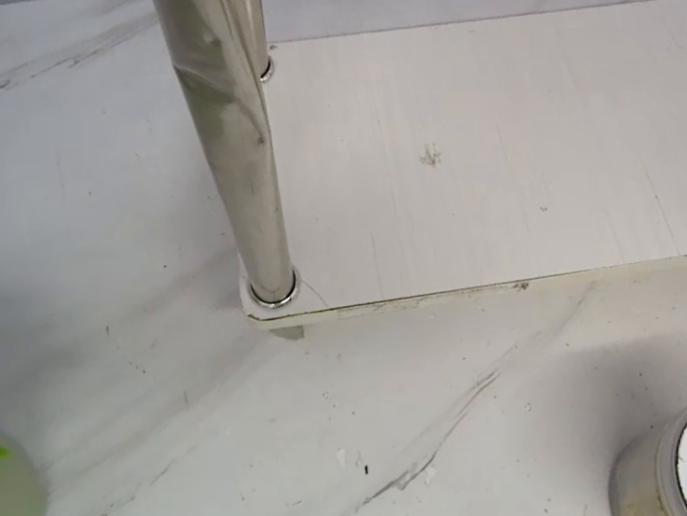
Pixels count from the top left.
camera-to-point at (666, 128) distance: 418 mm.
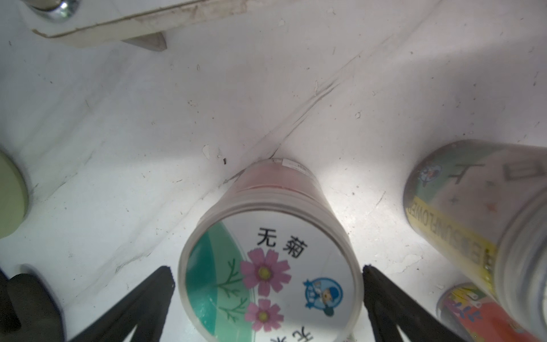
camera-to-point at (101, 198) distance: 182 mm.
